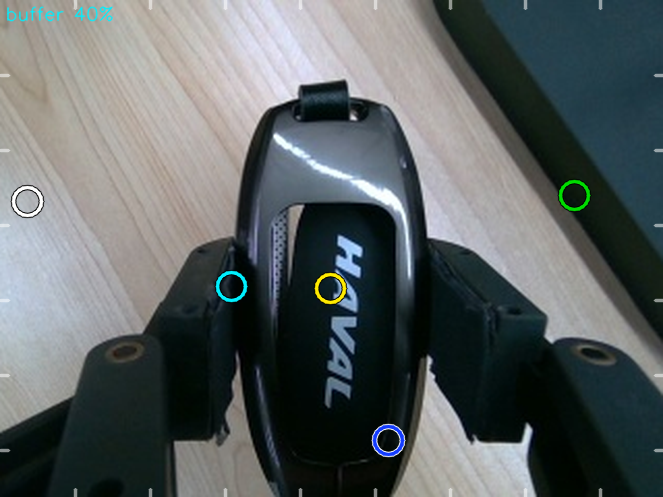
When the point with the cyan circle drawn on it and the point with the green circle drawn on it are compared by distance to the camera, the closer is the point with the cyan circle drawn on it.
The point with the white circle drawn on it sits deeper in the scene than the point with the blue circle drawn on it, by 4 in.
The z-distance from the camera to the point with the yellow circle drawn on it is 3 in.
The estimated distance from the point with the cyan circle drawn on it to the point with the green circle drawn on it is 6 in.
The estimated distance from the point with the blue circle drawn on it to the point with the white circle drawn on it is 7 in.
